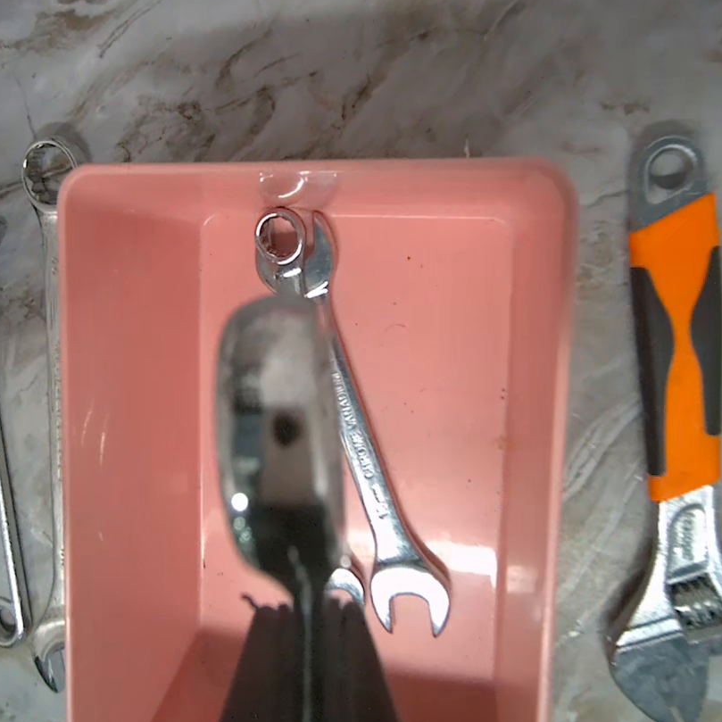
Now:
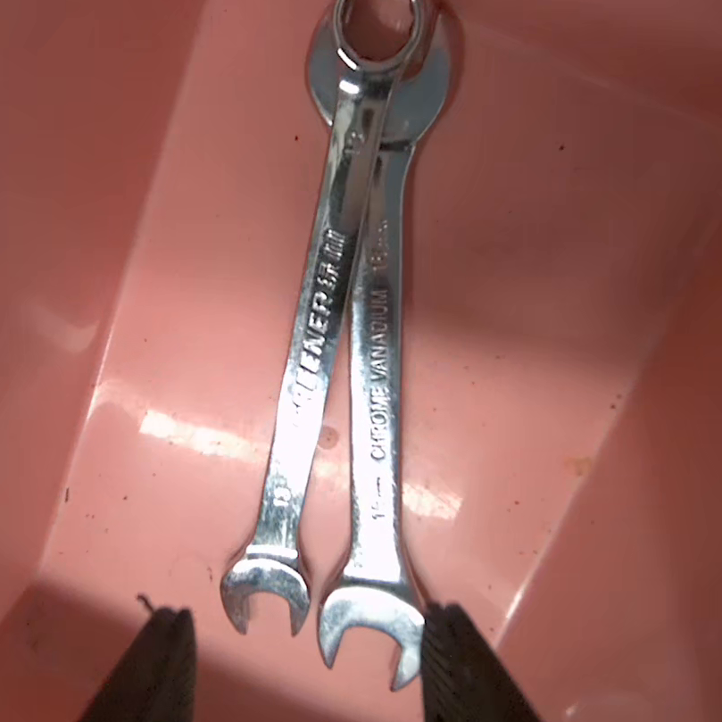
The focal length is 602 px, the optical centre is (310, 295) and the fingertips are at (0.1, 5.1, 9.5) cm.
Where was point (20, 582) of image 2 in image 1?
[191, 630]
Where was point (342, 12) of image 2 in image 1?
[263, 241]
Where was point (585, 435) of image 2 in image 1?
[493, 422]
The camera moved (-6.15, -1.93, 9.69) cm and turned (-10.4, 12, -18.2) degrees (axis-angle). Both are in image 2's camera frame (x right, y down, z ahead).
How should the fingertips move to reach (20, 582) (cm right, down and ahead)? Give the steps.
Same point in image 1: (191, 630)
Lens distortion: small, but non-square pixels can throw off triangulation
Depth ≈ 17.3 cm
Right of the camera ≈ -8.3 cm
Down from the camera ≈ 7.7 cm
Offset = (right, down, depth) - fingertips = (-8.3, 7.7, 17.3) - (0.1, 5.1, 9.5) = (-8.4, 2.6, 7.8) cm
If I closed now, would that point be between the fingertips? no
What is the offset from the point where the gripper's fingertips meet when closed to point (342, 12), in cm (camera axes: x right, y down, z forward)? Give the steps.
Same point in image 1: (263, 241)
Lens distortion: small
Corrected for the turn = (263, 241) rotated by (10.4, -12, 18.2) degrees = (169, 91)
Disparity in x = 169 - 342 = -173 px
Pixels from centre = 169 - 310 = -141 px
Depth = (focal length * move right - pixels from centre * move ahead) / disparity = (602 * (-6.15) - (-141) * 9.69) / (-173) = (-3702.3 - (-1366.29)) / (-173) = -2336.01 / (-173) = 13.5 cm
Right of the camera ≈ 0.7 cm
Down from the camera ≈ -5.9 cm
Offset = (right, down, depth) - fingertips = (0.7, -5.9, 13.5) - (0.1, 5.1, 9.5) = (0.6, -11.0, 4.0) cm
If I closed now, would that point be between the fingertips? no
